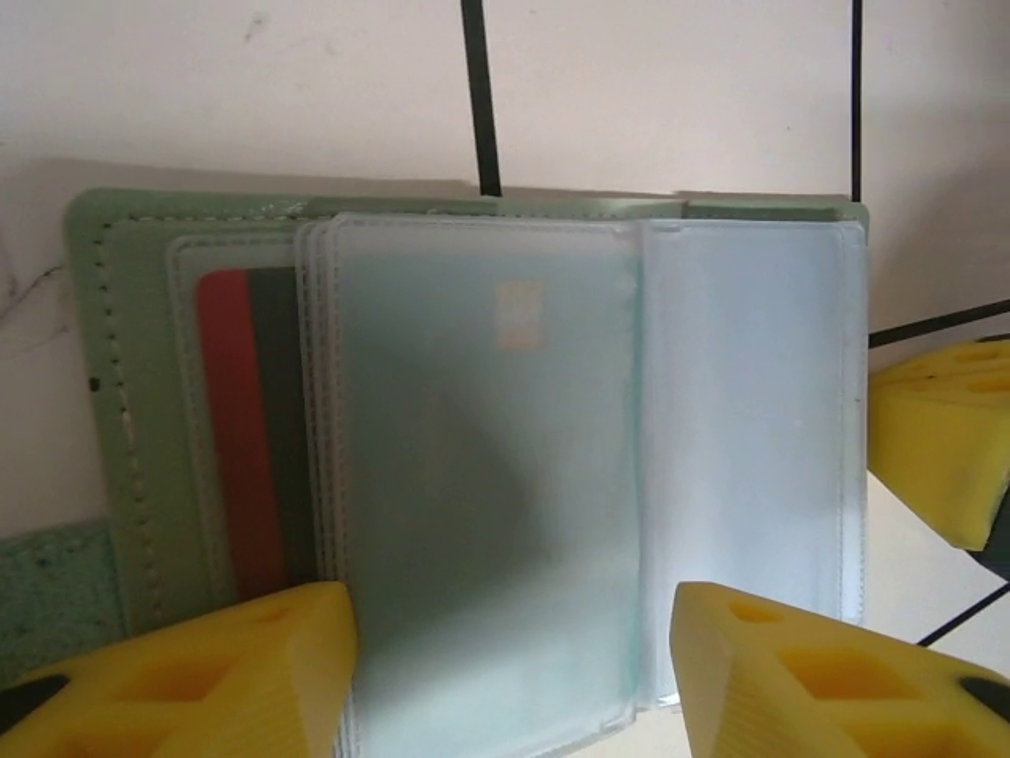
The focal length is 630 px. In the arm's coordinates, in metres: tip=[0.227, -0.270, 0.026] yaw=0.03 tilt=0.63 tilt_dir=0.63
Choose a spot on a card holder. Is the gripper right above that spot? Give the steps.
Card holder: pixel (474, 460)
Spot straight below the gripper: (487, 591)
Error right in the image ≈ -0.002 m
Error up in the image ≈ 0.022 m
Image right, in the arm's axes = (cos(yaw), sin(yaw)) = (cos(0.03), sin(0.03)) = (1.000, 0.030)
Image up, in the arm's axes = (-sin(yaw), cos(yaw)) = (-0.030, 1.000)
Move = error right · image right + error up · image up = -0.002 · (1.000, 0.030) + 0.022 · (-0.030, 1.000) = (-0.003, 0.022) m
New position = tip + move = (0.227, -0.270) + (-0.003, 0.022) = (0.224, -0.248) m
Length of the move = √((-0.003)² + 0.022²) = 0.022 m
Lined up (within 0.02 m)? 0.022 ≥ 0.02, so no
